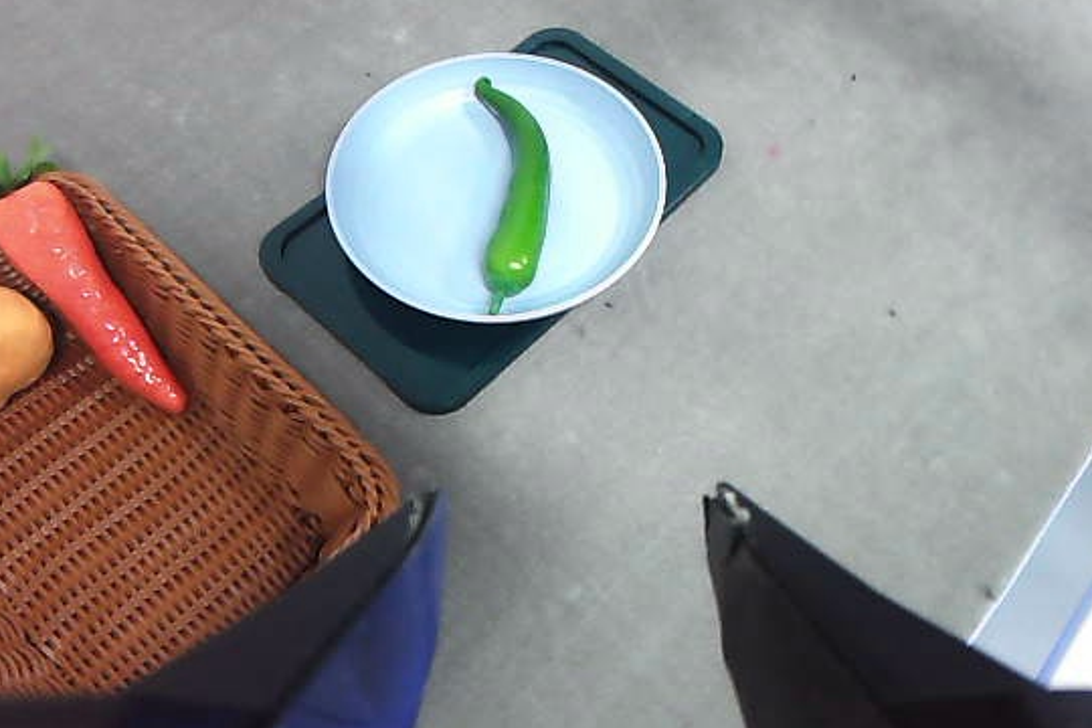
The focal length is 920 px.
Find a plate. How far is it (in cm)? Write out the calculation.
Location: (417, 172)
Edges: (326, 188), (664, 188)
Apparent size = 664 - 326 = 338 px
Actual size ≈ 19.9 cm
Depth = focal length · actual size / apparent size = 920 · 19.9 / 338 = 54.2 cm
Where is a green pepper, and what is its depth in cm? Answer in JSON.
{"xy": [512, 257], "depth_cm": 51.3}
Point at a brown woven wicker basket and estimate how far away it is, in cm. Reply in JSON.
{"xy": [100, 530], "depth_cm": 45.0}
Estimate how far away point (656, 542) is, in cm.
47.0
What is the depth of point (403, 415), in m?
0.502
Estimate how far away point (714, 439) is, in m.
0.498
